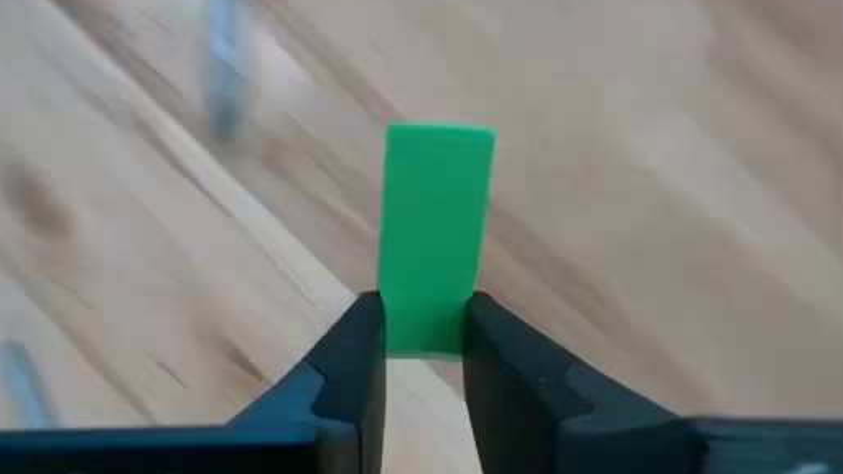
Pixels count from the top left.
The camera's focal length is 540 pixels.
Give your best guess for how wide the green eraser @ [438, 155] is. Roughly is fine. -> Probably around 2 centimeters.
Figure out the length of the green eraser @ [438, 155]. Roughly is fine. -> Best guess, 4 centimeters.
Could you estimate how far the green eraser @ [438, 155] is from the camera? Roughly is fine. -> 10 centimeters.
